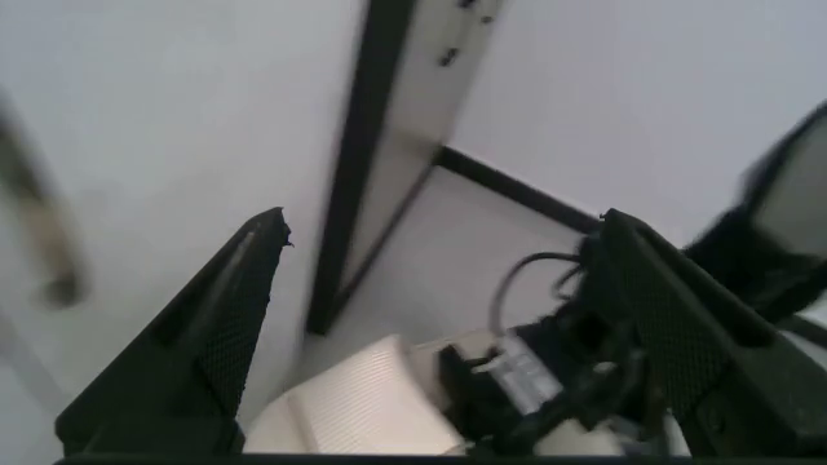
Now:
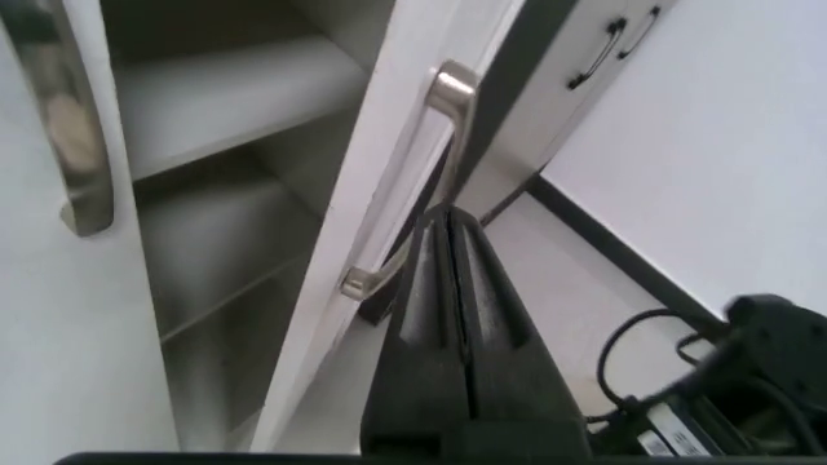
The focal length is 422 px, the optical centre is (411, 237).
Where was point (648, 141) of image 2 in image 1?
[532, 95]
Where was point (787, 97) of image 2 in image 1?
[634, 29]
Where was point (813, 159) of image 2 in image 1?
[669, 77]
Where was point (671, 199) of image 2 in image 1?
[567, 142]
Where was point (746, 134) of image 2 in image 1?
[612, 69]
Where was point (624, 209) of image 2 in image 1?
[531, 161]
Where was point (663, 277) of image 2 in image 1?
[581, 212]
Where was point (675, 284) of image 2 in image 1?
[592, 216]
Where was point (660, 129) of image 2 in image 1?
[540, 81]
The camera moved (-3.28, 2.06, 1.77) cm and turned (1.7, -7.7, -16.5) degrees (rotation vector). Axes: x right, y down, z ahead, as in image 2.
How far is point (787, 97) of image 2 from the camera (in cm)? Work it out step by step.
In image 1: (634, 29)
Lens distortion: too large to triangulate
Depth by eye ≈ 77.1 cm
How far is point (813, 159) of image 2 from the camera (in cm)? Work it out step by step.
In image 1: (669, 77)
Lens distortion: too large to triangulate
Depth by eye ≈ 79.6 cm
